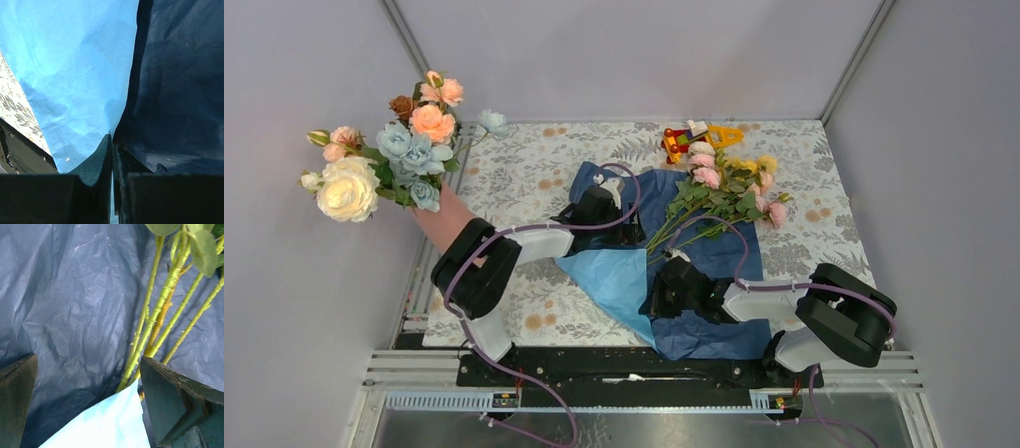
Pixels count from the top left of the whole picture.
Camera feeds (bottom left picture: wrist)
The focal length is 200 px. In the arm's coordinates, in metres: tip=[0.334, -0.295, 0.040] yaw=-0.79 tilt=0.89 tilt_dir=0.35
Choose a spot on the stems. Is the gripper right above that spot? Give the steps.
Stems: pixel (155, 315)
Going straight down, the gripper lands at: (74, 356)
Error right in the image ≈ 0.061 m
Error up in the image ≈ 0.034 m
Image right, in the arm's axes = (cos(yaw), sin(yaw)) = (cos(-0.79), sin(-0.79)) = (0.704, -0.710)
Image up, in the arm's axes = (-sin(yaw), cos(yaw)) = (0.710, 0.704)
Move = error right × image right + error up × image up = 0.061 × (0.704, -0.710) + 0.034 × (0.710, 0.704) = (0.067, -0.019) m
Goal = tip + move = (0.334, -0.295) + (0.067, -0.019) = (0.401, -0.314) m
Length of the move = √(0.067² + (-0.019)²) = 0.070 m
Lined up (within 0.02 m)? 0.070 ≥ 0.02, so no
